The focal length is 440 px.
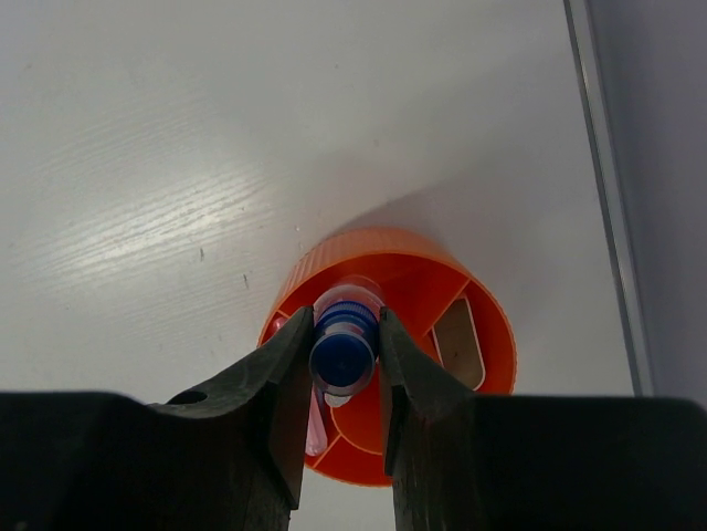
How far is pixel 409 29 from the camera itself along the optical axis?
279 mm

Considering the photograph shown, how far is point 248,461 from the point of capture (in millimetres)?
65

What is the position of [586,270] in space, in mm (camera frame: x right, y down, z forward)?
(172, 6, 333)

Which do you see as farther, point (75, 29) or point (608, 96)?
point (608, 96)

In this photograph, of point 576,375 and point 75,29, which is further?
point 576,375

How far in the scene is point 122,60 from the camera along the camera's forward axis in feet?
0.900

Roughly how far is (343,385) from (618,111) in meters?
0.315

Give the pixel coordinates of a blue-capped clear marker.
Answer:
(341, 352)

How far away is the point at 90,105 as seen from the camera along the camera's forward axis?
28.1 cm

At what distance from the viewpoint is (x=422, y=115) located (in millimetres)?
295

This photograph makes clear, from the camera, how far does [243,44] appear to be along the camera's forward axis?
27.6cm

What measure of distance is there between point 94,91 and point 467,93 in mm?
246

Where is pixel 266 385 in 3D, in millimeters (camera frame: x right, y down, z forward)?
(-18, 23, 83)

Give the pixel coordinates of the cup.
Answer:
(442,282)

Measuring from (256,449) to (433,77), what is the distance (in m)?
0.274

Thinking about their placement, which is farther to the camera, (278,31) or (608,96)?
(608,96)

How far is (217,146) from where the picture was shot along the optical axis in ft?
0.959

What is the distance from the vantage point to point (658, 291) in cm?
34.6

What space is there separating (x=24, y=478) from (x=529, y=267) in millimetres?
335
